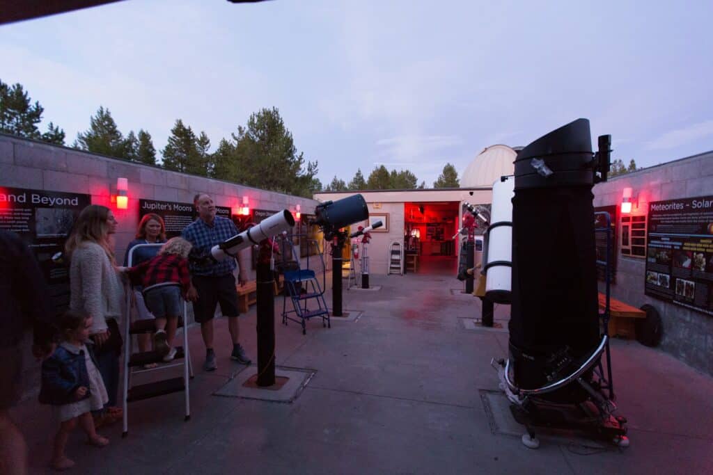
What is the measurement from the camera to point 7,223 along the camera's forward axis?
2.75 metres

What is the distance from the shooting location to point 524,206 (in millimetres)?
2447

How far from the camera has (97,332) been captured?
2.28 meters

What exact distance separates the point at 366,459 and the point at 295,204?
25.2ft

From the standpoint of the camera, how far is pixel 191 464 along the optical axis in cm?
212

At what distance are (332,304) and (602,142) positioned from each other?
5049mm

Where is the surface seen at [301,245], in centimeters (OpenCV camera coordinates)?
(-156, 22, 946)

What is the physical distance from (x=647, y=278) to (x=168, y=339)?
5.76 meters

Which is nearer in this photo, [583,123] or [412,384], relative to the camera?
[583,123]

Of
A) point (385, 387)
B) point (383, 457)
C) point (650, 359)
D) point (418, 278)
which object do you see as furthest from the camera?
point (418, 278)

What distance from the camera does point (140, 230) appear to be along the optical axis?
11.3ft

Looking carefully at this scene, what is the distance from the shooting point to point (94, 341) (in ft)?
7.71

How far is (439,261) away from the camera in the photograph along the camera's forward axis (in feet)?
50.6

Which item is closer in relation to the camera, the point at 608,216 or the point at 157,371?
the point at 608,216

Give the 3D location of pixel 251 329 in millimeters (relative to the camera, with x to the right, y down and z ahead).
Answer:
(-1555, 1355, 4957)

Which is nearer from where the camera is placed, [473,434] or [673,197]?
[473,434]

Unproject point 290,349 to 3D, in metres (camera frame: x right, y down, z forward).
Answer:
(-0.82, 1.38, 4.13)

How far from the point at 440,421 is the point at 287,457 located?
1.19m

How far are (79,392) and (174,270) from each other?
0.92 metres

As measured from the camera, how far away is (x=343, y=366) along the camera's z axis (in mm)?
3658

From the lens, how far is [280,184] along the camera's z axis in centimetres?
2656

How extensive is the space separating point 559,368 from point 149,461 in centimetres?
280

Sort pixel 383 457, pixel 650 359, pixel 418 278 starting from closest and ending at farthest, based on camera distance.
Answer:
pixel 383 457 < pixel 650 359 < pixel 418 278
